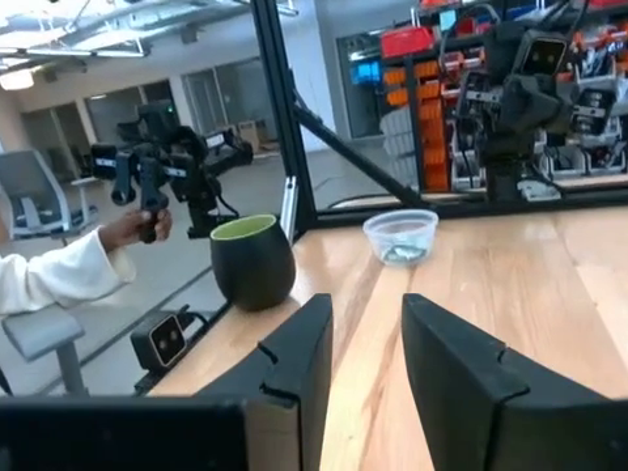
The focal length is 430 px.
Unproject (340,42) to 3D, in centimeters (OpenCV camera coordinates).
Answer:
(31.9, -229.4, 502.9)

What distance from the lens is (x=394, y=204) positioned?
0.791 m

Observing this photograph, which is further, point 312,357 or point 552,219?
point 552,219

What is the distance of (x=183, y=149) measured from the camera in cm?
78.7

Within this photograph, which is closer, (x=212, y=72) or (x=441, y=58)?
(x=441, y=58)

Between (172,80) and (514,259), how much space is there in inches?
210.48

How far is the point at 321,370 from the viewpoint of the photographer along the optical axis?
0.078 m

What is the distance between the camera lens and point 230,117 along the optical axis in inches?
204.82

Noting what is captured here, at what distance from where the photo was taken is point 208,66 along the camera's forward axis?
5.099 m

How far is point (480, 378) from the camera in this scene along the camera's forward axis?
63 mm

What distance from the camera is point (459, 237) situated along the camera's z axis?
0.636m

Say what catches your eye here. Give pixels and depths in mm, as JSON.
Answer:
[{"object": "container", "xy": [250, 261], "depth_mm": 493}]

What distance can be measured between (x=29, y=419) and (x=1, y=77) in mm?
6438

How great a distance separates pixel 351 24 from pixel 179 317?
5.213m

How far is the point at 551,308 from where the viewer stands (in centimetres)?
41.8

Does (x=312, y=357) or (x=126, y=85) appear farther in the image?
(x=126, y=85)

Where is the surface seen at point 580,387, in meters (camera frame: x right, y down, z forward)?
(0.039, 0.022, 0.060)

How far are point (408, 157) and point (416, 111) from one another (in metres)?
0.274
